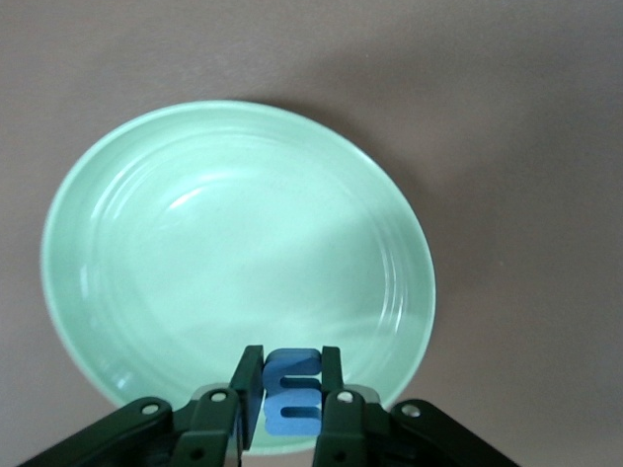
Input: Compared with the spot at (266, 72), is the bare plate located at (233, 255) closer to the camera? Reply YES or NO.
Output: NO
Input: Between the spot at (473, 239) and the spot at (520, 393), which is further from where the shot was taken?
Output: the spot at (520, 393)
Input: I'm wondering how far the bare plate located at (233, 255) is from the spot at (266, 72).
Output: That's roughly 3.7 in.
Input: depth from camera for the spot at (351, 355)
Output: The depth is 8.7 in.
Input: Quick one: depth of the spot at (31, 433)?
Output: 10.7 in from the camera.
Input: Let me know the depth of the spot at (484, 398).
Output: It's about 9.2 in away.
